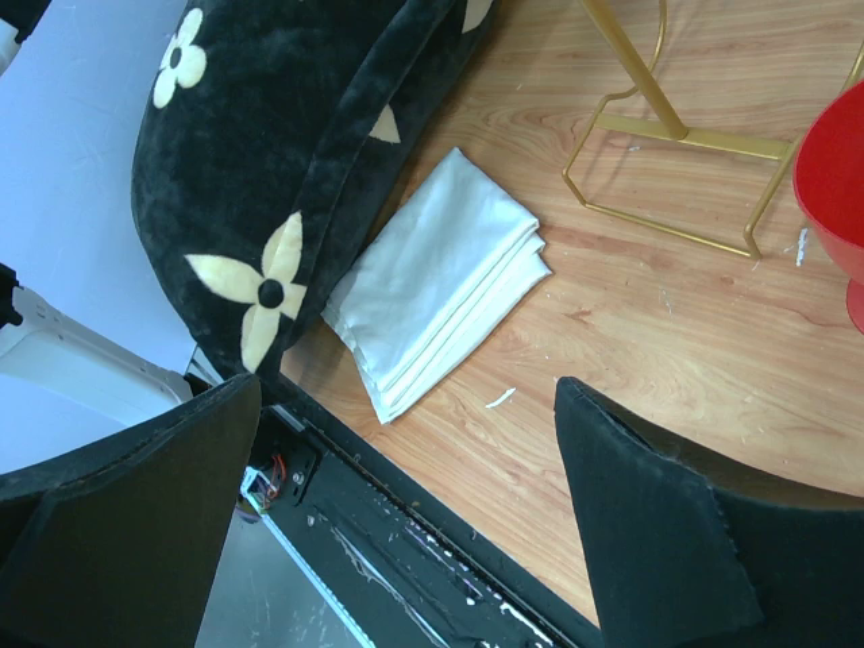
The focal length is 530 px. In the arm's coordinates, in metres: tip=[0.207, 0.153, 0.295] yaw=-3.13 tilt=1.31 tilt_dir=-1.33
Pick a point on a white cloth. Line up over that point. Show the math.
White cloth: pixel (454, 259)
Going straight down, the gripper lands at: (688, 465)
Offset right in the image: about -0.183 m
Offset up in the image: about 0.209 m
Image right, in the arm's axes = (cos(yaw), sin(yaw)) = (cos(-3.13), sin(-3.13)) = (-1.000, -0.012)
Image up, in the arm's axes = (-sin(yaw), cos(yaw)) = (0.012, -1.000)
Move = offset right * image right + offset up * image up = -0.183 * (-1.000, -0.012) + 0.209 * (0.012, -1.000) = (0.186, -0.207) m
Target = tip + move = (0.207, 0.153) + (0.186, -0.207) = (0.393, -0.054) m
Distance to move = sqrt(0.186^2 + (-0.207)^2) = 0.278 m
Lined up before the move (within 0.02 m)? 0.278 >= 0.02, so no
